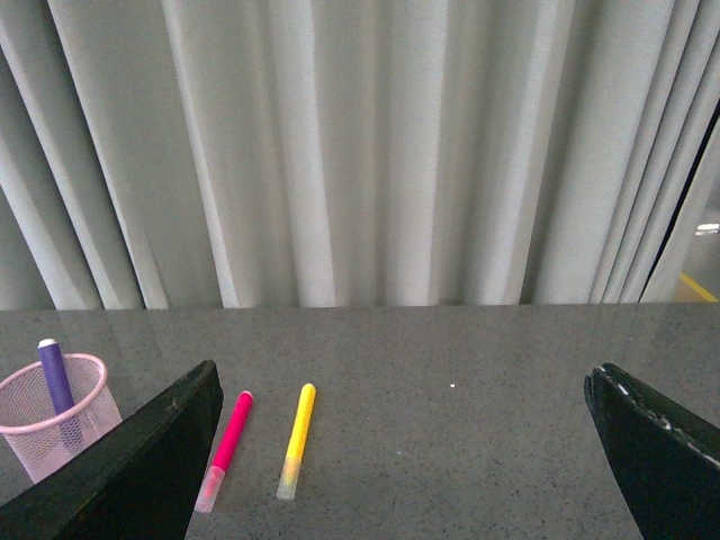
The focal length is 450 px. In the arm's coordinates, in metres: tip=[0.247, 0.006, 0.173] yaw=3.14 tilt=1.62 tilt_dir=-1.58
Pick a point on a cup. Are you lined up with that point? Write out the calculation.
Cup: at (45, 433)
Spot straight below the gripper: below the image
Offset right in the image: about -0.261 m
Offset up in the image: about 0.174 m
Image right, in the arm's axes = (cos(yaw), sin(yaw)) = (cos(3.14), sin(3.14)) = (-1.000, 0.002)
Image up, in the arm's axes = (-sin(yaw), cos(yaw)) = (-0.002, -1.000)
Move = offset right * image right + offset up * image up = -0.261 * (-1.000, 0.002) + 0.174 * (-0.002, -1.000) = (0.261, -0.175) m
Goal = tip + move = (0.247, 0.006) + (0.261, -0.175) = (0.508, -0.169) m
Length of the move = sqrt(0.261^2 + (-0.175)^2) = 0.314 m
Lined up (within 0.02 m)? 0.314 >= 0.02, so no
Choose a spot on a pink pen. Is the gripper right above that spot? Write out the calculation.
Pink pen: at (227, 444)
Spot straight below the gripper: below the image
Offset right in the image: about -0.142 m
Offset up in the image: about 0.225 m
Image right, in the arm's axes = (cos(yaw), sin(yaw)) = (cos(3.14), sin(3.14)) = (-1.000, 0.002)
Image up, in the arm's axes = (-sin(yaw), cos(yaw)) = (-0.002, -1.000)
Move = offset right * image right + offset up * image up = -0.142 * (-1.000, 0.002) + 0.225 * (-0.002, -1.000) = (0.142, -0.225) m
Goal = tip + move = (0.247, 0.006) + (0.142, -0.225) = (0.389, -0.219) m
Length of the move = sqrt(0.142^2 + (-0.225)^2) = 0.266 m
Lined up (within 0.02 m)? 0.266 >= 0.02, so no
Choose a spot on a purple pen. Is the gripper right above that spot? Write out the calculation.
Purple pen: at (52, 378)
Spot straight below the gripper: below the image
Offset right in the image: about -0.285 m
Offset up in the image: about 0.227 m
Image right, in the arm's axes = (cos(yaw), sin(yaw)) = (cos(3.14), sin(3.14)) = (-1.000, 0.002)
Image up, in the arm's axes = (-sin(yaw), cos(yaw)) = (-0.002, -1.000)
Move = offset right * image right + offset up * image up = -0.285 * (-1.000, 0.002) + 0.227 * (-0.002, -1.000) = (0.285, -0.228) m
Goal = tip + move = (0.247, 0.006) + (0.285, -0.228) = (0.532, -0.222) m
Length of the move = sqrt(0.285^2 + (-0.228)^2) = 0.365 m
Lined up (within 0.02 m)? 0.365 >= 0.02, so no
